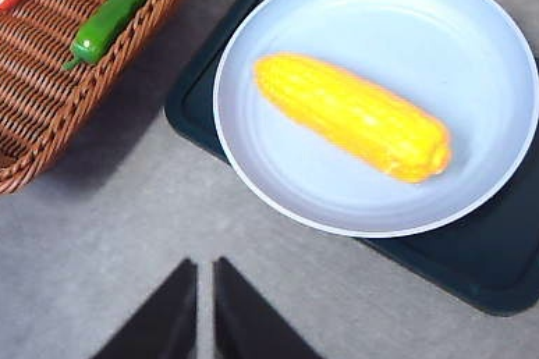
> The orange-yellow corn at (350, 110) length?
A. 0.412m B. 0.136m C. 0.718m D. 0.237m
B. 0.136m
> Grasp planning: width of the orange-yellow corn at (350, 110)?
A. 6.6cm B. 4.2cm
B. 4.2cm
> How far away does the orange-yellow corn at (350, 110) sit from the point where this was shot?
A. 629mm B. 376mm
B. 376mm
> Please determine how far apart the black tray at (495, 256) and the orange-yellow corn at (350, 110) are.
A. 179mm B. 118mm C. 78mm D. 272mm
B. 118mm
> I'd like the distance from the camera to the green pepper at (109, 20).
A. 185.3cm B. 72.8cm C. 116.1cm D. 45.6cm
D. 45.6cm
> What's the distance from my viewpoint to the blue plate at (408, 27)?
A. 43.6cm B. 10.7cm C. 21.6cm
A. 43.6cm
